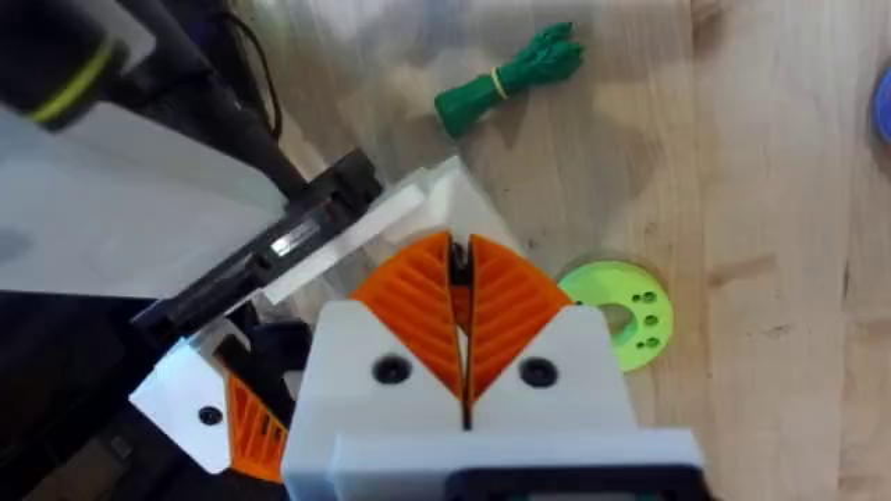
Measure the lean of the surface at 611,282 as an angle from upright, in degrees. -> 83 deg
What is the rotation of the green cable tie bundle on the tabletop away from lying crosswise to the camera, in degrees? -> 29 deg
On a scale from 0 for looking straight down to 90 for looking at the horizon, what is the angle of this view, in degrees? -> 24 deg
